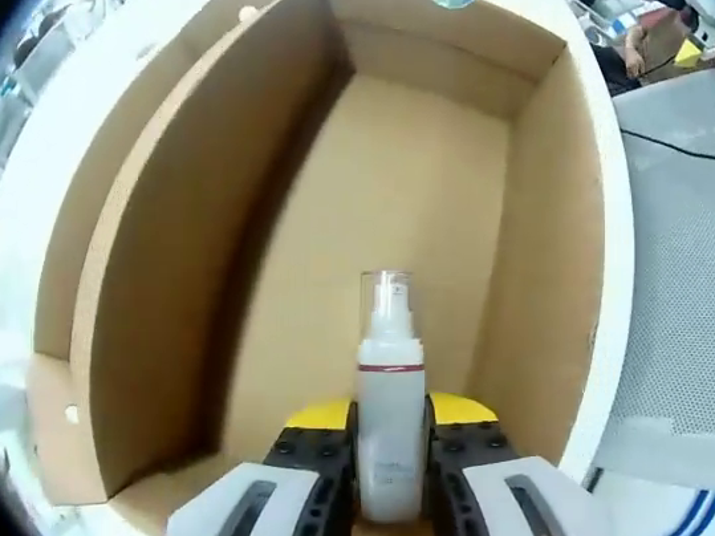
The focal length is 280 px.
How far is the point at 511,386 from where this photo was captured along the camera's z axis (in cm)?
9.6

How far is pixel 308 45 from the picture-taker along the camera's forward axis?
5.21 inches

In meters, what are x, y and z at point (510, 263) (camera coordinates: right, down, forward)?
(0.080, -0.003, 0.133)

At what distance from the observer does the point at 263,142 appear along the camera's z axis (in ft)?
0.456

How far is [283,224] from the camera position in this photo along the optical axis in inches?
6.15

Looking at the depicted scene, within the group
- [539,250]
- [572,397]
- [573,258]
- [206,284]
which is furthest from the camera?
[206,284]

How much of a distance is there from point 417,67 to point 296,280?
163 millimetres

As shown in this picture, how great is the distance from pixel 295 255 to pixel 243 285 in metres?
0.034

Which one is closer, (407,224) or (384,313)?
(384,313)

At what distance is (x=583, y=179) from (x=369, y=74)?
16.8 cm

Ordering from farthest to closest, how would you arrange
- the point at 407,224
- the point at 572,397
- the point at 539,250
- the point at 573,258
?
1. the point at 407,224
2. the point at 539,250
3. the point at 573,258
4. the point at 572,397

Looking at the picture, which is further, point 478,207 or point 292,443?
point 478,207

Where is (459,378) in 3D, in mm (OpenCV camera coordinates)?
(57, 62, 142)

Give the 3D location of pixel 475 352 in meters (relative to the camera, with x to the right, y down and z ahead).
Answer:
(0.065, 0.047, 0.142)

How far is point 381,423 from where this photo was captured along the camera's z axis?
9.7 cm

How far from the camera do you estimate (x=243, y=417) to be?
0.447ft

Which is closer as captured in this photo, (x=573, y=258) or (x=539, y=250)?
(x=573, y=258)

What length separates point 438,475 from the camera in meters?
0.058

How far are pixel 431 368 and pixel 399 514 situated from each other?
8.2cm

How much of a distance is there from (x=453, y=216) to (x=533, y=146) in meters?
0.068

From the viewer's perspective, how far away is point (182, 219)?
98mm

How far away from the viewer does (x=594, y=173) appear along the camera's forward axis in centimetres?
7.3

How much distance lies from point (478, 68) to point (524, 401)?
191mm
